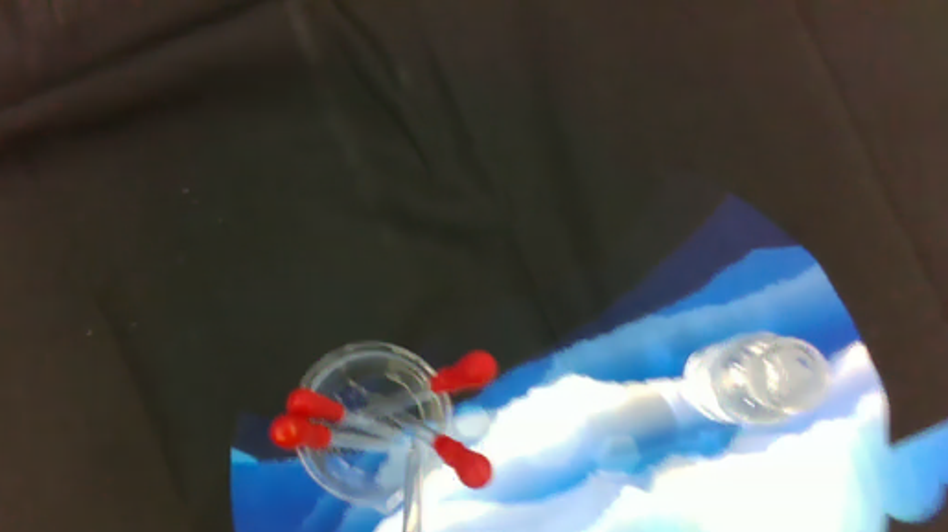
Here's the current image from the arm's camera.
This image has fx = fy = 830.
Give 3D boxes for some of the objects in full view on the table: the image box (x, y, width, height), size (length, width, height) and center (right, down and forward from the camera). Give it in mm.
- clear glass cup: [683, 333, 147, 92]; [45, 43, 68]; [145, 60, 443] mm

